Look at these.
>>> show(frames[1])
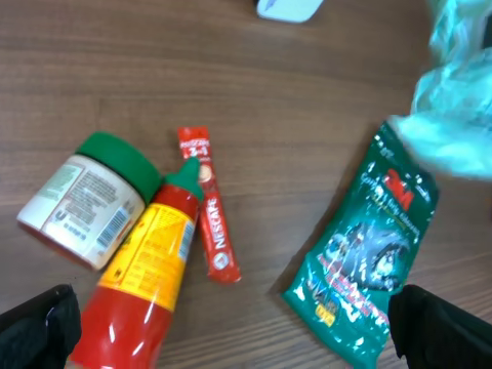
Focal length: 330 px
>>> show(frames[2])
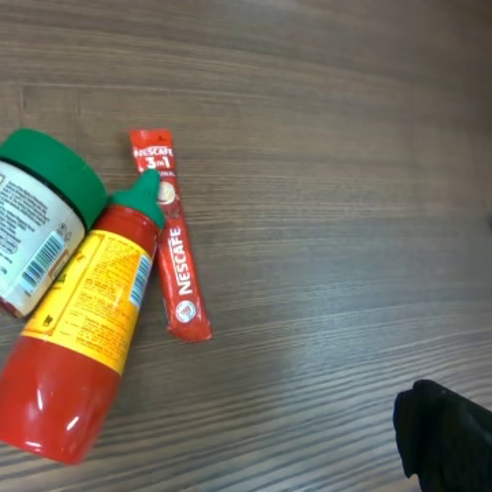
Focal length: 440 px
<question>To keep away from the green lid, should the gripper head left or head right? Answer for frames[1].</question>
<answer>Right.</answer>
